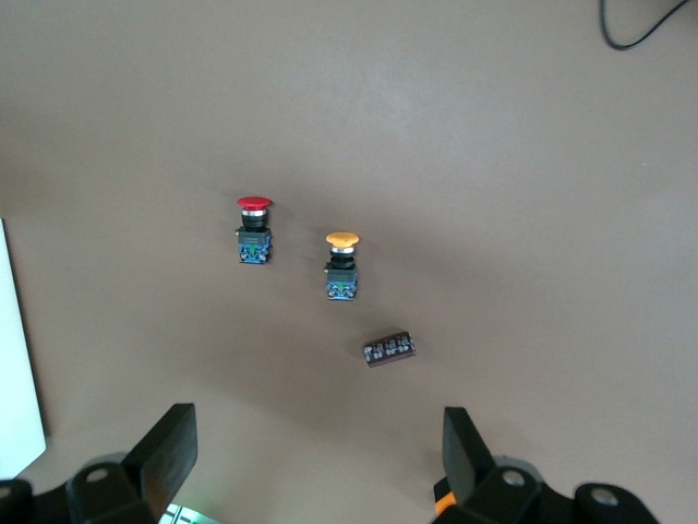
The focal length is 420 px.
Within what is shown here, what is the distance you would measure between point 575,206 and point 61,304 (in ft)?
2.235

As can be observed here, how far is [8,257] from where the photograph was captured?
1.848 feet

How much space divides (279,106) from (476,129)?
227mm

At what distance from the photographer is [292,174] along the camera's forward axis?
1.664 ft

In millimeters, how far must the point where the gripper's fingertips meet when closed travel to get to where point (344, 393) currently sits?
432

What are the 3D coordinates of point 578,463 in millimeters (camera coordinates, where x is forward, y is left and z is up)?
(578, -314, -276)

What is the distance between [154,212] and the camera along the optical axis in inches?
21.06

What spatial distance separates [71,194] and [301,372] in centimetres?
37.8

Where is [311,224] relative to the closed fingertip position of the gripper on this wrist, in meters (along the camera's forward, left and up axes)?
(0.357, 0.039, 0.108)

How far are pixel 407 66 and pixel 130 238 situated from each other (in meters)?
0.404

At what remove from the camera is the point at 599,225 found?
49.4 cm

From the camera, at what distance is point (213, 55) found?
18.90 inches

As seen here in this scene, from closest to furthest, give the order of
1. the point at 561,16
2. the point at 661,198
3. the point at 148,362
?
the point at 561,16
the point at 661,198
the point at 148,362

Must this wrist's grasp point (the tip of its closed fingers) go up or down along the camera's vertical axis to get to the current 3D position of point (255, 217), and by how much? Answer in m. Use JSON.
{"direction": "up", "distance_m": 0.114}

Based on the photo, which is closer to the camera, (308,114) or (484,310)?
(308,114)

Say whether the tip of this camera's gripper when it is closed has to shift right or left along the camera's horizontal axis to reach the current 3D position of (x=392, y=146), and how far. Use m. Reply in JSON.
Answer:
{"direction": "right", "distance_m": 0.058}

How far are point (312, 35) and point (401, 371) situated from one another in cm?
42.4

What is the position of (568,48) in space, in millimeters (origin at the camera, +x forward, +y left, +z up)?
(449, -233, 231)

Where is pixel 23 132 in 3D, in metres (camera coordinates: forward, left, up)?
(0.522, 0.410, 0.164)

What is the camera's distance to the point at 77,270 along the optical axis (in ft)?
1.853

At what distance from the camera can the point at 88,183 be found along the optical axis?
0.532 m

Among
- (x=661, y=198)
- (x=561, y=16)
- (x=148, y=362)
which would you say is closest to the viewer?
(x=561, y=16)

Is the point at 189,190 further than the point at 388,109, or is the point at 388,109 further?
the point at 189,190

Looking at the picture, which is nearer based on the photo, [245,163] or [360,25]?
[360,25]

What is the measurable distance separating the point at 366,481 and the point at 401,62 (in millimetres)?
563

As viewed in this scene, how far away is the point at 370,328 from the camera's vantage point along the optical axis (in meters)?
0.551

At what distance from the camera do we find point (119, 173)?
525 mm
